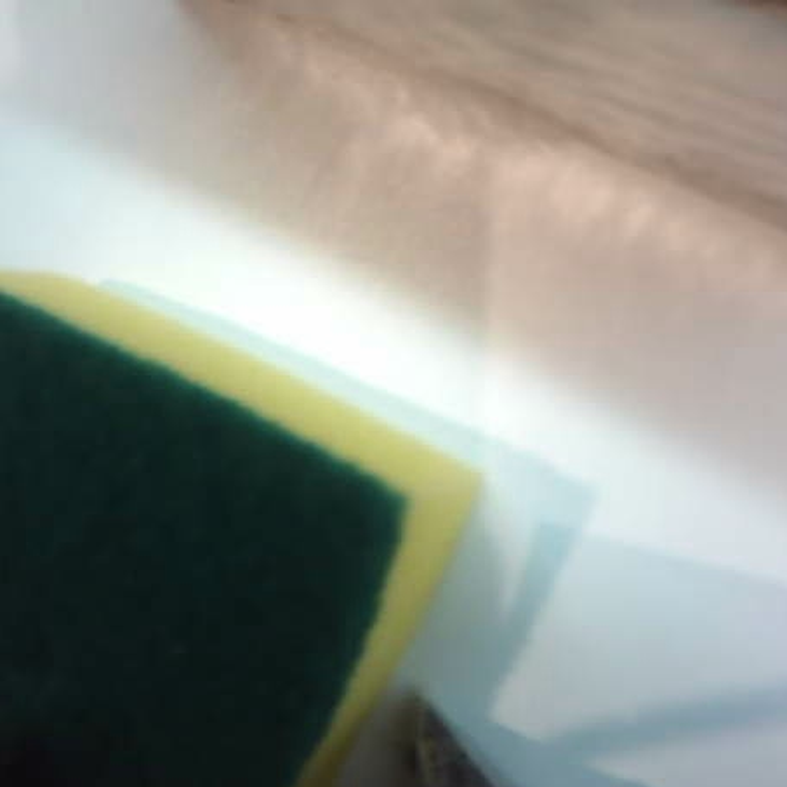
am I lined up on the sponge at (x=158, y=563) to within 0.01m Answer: nope
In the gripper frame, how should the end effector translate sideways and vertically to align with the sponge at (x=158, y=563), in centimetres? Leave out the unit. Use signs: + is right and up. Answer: -0.6, 2.0
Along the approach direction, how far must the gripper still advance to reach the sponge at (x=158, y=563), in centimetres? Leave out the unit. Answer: 0.6
